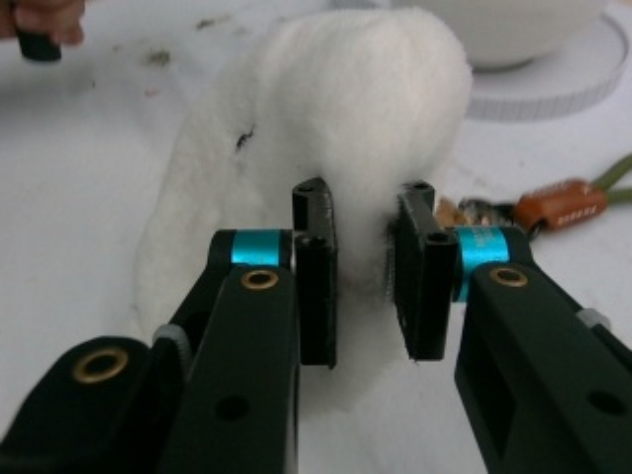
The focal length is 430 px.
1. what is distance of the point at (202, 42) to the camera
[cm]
Approx. 36.8 centimetres
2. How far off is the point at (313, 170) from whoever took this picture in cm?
Approx. 11.1 centimetres
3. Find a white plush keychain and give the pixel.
(342, 127)
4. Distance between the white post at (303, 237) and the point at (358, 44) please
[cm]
No white post in this image
